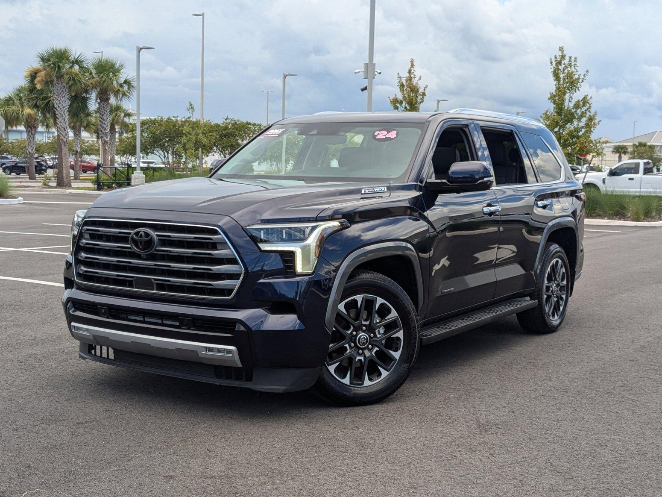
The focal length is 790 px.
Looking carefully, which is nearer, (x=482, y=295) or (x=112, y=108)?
(x=482, y=295)

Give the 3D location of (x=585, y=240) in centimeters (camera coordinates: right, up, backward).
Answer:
(567, 18, -1747)

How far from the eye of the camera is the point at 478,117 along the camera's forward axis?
650 centimetres

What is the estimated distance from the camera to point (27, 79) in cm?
4500

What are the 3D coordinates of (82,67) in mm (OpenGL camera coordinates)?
(-13957, 10153, -44214)

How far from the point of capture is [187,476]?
3801mm

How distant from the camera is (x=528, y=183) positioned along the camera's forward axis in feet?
22.9

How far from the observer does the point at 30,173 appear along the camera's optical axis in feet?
188

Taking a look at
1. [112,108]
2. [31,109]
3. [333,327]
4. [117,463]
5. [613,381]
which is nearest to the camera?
[117,463]

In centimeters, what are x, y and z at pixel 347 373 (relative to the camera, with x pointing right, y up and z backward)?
(10, -78, -488)

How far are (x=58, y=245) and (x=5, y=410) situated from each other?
10.1m

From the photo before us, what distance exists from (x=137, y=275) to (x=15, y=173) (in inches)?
2831

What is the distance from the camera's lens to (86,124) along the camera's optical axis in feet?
216

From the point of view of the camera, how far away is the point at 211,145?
42.2 m

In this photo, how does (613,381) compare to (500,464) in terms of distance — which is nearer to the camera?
(500,464)

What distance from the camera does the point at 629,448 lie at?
4.31 m

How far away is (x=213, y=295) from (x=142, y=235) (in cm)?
57

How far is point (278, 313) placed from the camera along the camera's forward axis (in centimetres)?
443

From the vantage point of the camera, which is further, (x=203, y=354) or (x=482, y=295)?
(x=482, y=295)

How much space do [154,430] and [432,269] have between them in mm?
2133

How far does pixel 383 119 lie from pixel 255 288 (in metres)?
2.30

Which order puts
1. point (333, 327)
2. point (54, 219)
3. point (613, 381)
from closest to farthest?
point (333, 327)
point (613, 381)
point (54, 219)

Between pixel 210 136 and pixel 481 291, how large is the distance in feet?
124
